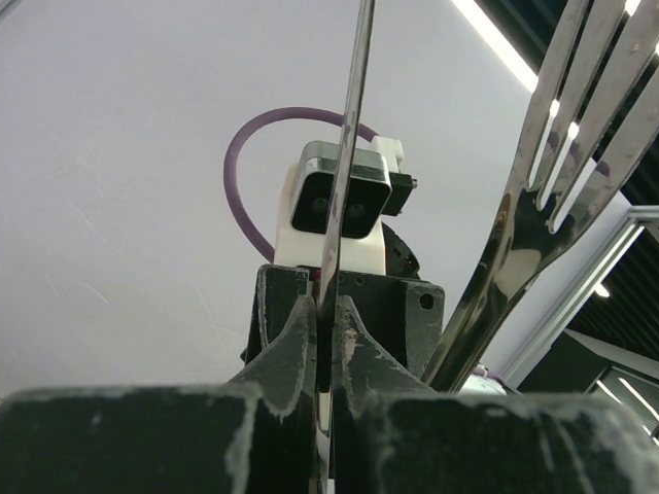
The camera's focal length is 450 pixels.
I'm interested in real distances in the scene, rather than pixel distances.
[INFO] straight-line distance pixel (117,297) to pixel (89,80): 12.9 in
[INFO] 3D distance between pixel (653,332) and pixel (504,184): 153.0 in
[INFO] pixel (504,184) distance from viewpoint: 31.7 in
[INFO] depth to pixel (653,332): 146.4 in
